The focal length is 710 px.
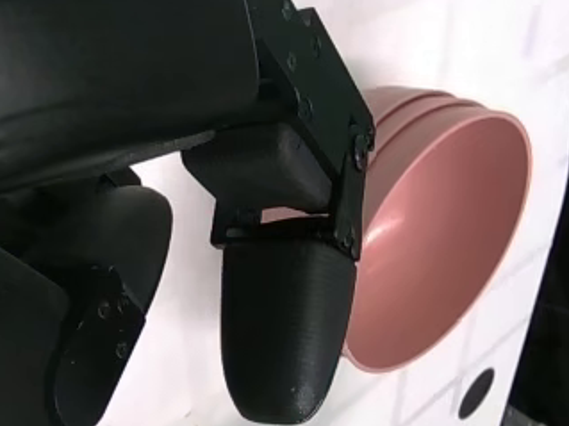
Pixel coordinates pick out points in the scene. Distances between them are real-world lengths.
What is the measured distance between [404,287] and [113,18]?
0.308m

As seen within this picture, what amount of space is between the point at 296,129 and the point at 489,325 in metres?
0.553

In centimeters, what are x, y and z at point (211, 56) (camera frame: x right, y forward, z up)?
(-0.9, 8.6, 1.8)

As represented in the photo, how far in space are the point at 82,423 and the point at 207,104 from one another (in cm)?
4.9

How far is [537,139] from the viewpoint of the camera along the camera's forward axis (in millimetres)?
537

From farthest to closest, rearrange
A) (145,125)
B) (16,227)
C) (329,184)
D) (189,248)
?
(189,248) → (329,184) → (16,227) → (145,125)

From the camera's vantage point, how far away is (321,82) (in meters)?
0.125

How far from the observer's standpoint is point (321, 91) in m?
0.125

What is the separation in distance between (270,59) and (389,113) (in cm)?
18.4

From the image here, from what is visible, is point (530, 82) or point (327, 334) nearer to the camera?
point (327, 334)

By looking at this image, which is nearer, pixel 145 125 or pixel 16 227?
pixel 145 125

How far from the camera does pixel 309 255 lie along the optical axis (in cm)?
13.4

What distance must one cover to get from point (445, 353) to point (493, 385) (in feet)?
0.525

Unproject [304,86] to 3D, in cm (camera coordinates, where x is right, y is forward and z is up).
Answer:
(0.3, 11.8, 2.0)

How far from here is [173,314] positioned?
320 millimetres

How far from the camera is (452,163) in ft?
1.125

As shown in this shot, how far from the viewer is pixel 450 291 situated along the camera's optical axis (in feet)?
1.208

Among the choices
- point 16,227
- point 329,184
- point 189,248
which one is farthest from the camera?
point 189,248

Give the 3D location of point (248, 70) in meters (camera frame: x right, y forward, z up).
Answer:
(-0.005, 0.093, 0.018)

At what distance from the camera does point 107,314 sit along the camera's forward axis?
0.348ft

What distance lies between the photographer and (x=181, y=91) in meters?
0.082

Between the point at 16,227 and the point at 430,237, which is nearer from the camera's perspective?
the point at 16,227

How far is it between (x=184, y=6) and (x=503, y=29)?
1.269 ft
